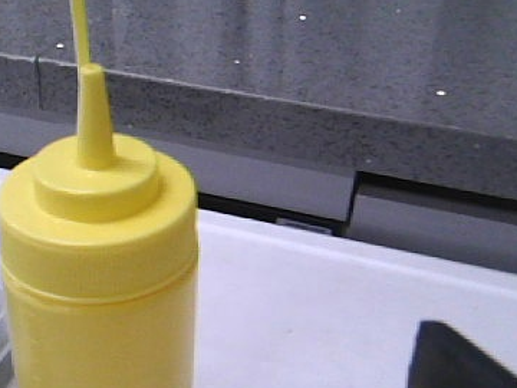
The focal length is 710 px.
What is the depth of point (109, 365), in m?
0.211
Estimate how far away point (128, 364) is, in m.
0.212
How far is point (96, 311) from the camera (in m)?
0.201
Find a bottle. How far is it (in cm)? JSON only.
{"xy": [98, 209], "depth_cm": 19.7}
